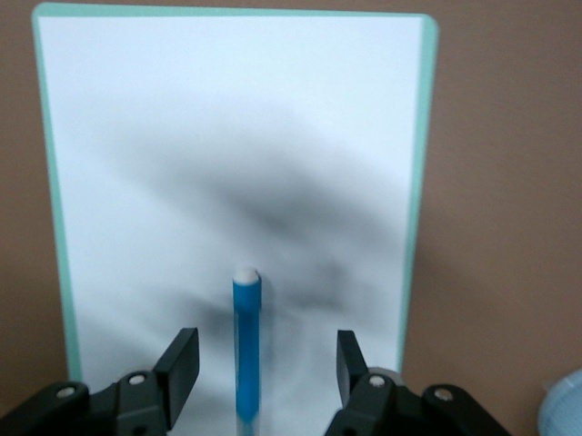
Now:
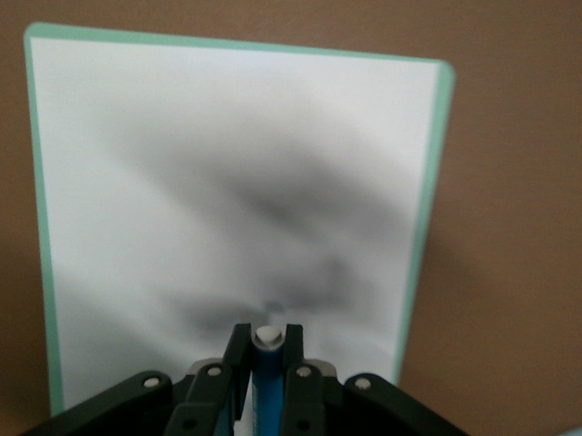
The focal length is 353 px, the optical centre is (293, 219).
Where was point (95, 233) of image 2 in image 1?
[105, 203]
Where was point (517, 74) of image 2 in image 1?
[499, 23]
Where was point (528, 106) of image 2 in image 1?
[512, 53]
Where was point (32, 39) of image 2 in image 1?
[40, 19]
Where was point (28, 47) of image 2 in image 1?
[37, 30]
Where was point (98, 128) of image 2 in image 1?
[105, 100]
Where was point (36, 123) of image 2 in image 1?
[46, 100]
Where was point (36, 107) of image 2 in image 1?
[46, 84]
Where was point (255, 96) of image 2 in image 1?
[252, 60]
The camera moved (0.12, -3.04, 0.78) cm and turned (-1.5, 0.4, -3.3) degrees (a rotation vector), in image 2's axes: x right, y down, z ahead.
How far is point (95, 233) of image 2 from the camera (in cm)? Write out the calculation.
Same point in image 1: (105, 203)
Lens distortion: small
Corrected for the turn = (105, 203) rotated by (1.5, -0.4, 3.3) degrees = (103, 183)
Parallax in y = 183 - 233 = -50 px
Pixels from centre = 183 - 219 = -36 px
Depth = (focal length × move down - pixels from centre × move ahead) / parallax = (353 × (-3.04) - (-36) × 0.78) / (-50) = (-1073.12 - (-28.08)) / (-50) = -1045.04 / (-50) = 20.9 cm
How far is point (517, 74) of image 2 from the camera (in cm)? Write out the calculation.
Same point in image 1: (499, 23)
Lens distortion: small
Corrected for the turn = (499, 23) rotated by (1.5, -0.4, 3.3) degrees = (510, 24)
Parallax in y = 24 - 74 = -50 px
Pixels from centre = 24 - 219 = -195 px
Depth = (focal length × move down - pixels from centre × move ahead) / parallax = (353 × (-3.04) - (-195) × 0.78) / (-50) = (-1073.12 - (-152.1)) / (-50) = -921.02 / (-50) = 18.4 cm
